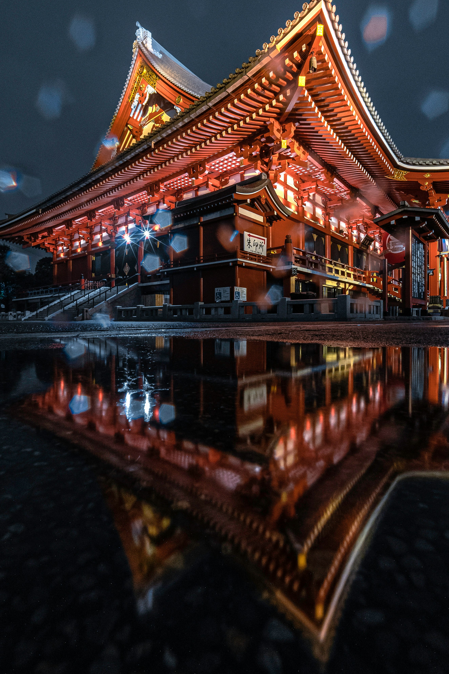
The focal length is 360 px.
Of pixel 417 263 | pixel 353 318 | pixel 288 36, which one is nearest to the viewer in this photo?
pixel 288 36

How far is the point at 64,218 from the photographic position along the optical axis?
17.6 m

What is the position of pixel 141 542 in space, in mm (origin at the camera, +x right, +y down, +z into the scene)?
(-105, 266, 526)

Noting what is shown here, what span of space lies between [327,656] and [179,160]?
451 inches

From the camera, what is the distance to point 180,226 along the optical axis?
41.5ft

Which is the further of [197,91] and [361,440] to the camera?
[197,91]

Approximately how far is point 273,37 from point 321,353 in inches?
264

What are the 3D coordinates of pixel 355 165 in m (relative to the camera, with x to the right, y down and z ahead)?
(4.16, -5.42, 10.52)

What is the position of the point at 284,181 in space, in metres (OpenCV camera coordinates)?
(2.08, -5.36, 11.74)

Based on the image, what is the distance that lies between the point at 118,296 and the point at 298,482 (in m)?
14.6

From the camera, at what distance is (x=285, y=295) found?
1171cm

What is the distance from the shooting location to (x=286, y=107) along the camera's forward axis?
769 centimetres

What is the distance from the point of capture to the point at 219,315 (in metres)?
10.9

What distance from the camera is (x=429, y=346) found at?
11.1 ft

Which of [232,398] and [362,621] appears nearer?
[362,621]

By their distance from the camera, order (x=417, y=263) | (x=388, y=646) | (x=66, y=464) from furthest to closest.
(x=417, y=263) > (x=66, y=464) > (x=388, y=646)

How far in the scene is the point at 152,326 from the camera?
25.5 ft

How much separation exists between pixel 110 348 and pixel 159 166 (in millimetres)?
9201

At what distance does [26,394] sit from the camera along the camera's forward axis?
59.5 inches

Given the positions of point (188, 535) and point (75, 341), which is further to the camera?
point (75, 341)

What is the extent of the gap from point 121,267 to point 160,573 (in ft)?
57.6

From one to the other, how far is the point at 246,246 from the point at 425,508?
35.8 ft

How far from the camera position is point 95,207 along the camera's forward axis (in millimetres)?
15593
